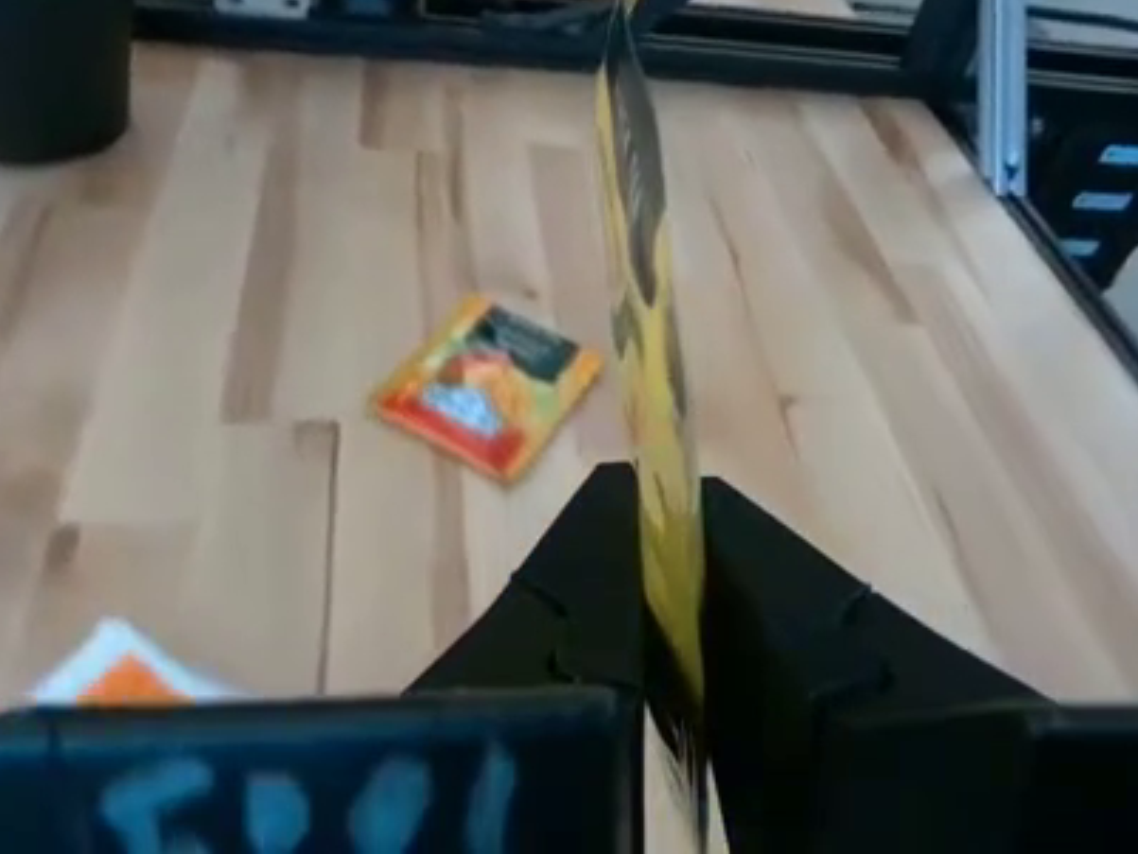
- Determine the physical width of the orange packet near x=483, y=395.
- 6.3 centimeters
